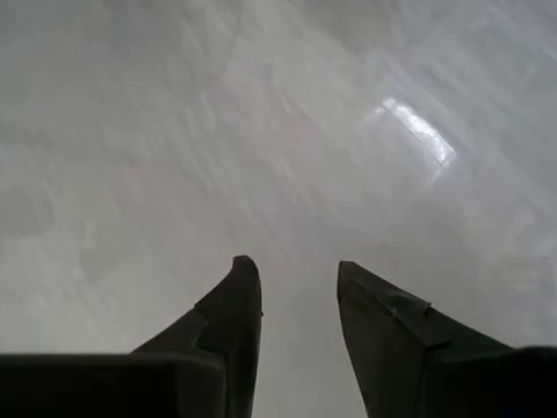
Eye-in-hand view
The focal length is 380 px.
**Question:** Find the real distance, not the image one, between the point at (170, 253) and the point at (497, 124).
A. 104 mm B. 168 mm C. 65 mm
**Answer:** B

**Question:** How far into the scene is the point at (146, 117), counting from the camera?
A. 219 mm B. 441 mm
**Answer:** A

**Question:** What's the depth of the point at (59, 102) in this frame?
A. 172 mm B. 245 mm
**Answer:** B

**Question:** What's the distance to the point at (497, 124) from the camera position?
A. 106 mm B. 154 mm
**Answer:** B

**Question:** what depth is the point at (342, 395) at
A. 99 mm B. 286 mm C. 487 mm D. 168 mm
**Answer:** D

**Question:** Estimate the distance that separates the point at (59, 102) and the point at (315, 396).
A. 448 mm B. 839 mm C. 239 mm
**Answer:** C

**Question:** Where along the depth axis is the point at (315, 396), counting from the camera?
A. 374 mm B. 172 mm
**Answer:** B

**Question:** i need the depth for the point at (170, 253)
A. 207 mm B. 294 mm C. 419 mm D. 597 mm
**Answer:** A

